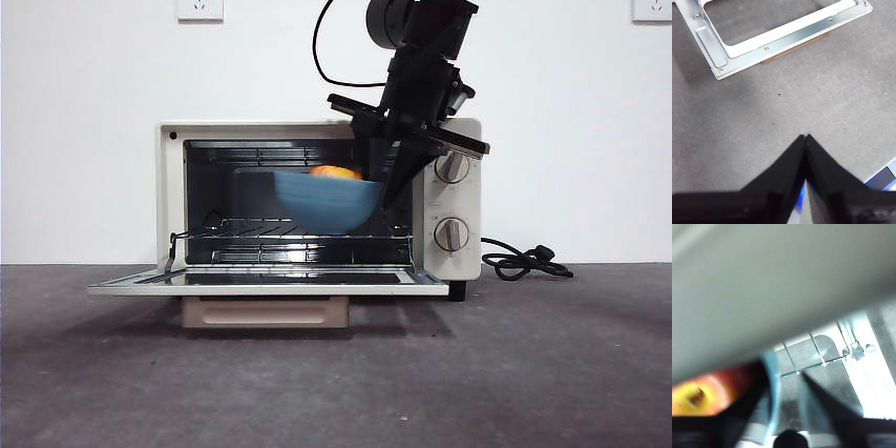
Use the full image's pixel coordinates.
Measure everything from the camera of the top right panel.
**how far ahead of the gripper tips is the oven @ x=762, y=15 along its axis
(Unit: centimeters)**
Roughly 36.5cm ahead of the tips.

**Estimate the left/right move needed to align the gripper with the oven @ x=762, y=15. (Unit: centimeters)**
For the oven @ x=762, y=15: 7.7cm left.

